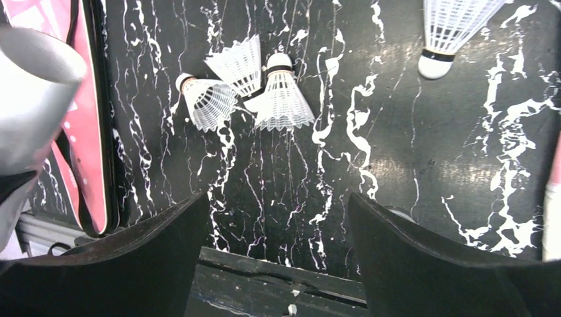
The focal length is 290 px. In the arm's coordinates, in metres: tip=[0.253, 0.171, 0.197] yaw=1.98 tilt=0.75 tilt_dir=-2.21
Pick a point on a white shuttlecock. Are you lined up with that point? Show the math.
White shuttlecock: at (456, 18)
Where the gripper would land if it went straight down: (350, 144)
Error right in the image: about 0.084 m
Error up in the image: about 0.110 m
Image right, in the arm's axes = (cos(yaw), sin(yaw)) = (cos(1.98), sin(1.98)) = (-0.398, 0.917)
Image up, in the arm's axes = (-sin(yaw), cos(yaw)) = (-0.917, -0.398)
Move = error right * image right + error up * image up = 0.084 * (-0.398, 0.917) + 0.110 * (-0.917, -0.398) = (-0.134, 0.033) m
Target = tip + move = (0.253, 0.171) + (-0.134, 0.033) = (0.119, 0.204) m
Distance to move = sqrt((-0.134)^2 + 0.033^2) = 0.138 m
Lined up (within 0.02 m)? 0.138 >= 0.02, so no
